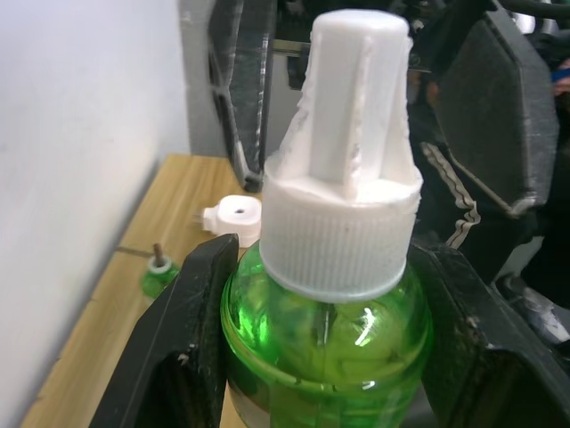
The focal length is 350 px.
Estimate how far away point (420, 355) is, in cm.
6.6
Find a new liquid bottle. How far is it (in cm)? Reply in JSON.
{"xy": [327, 318], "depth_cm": 6.2}
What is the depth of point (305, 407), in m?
0.063
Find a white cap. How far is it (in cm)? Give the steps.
Position in the image: (343, 185)
Edges: (279, 151), (412, 161)
Span in the image = sqrt((412 - 279)^2 + (161 - 151)^2) = 133 px
Actual span: about 2.2 cm
Distance from the camera = focal length * actual span / span in the image = 350 * 2.2 / 133 = 5.8 cm
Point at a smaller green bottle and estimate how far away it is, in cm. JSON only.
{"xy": [166, 267], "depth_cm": 34.6}
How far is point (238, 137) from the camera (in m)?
0.067
